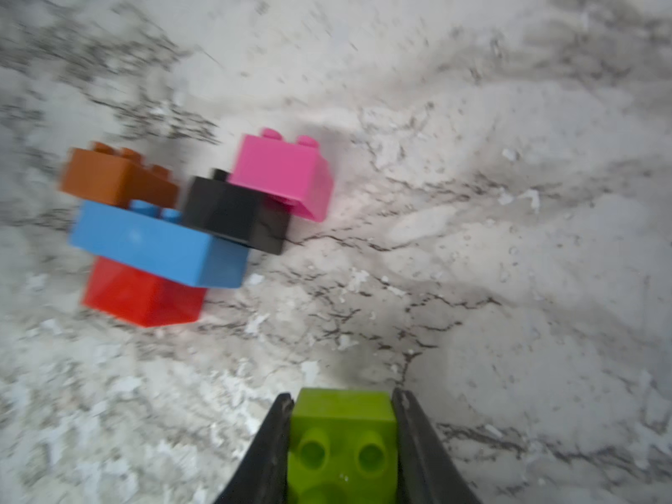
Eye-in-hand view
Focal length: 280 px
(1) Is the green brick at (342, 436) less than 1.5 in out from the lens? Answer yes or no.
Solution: No.
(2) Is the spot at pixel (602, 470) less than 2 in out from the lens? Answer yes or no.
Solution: No.
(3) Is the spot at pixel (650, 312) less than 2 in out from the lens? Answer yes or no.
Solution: No.
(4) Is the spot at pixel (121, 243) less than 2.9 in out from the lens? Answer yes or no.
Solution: No.
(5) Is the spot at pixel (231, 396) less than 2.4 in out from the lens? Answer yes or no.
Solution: No.
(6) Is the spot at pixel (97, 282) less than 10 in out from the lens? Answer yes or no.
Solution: Yes.
